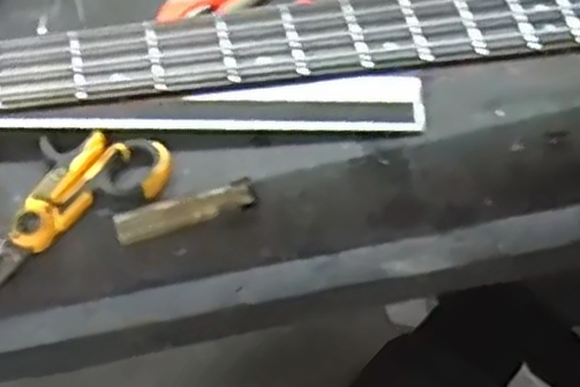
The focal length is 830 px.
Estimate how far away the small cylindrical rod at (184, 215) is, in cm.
46.2
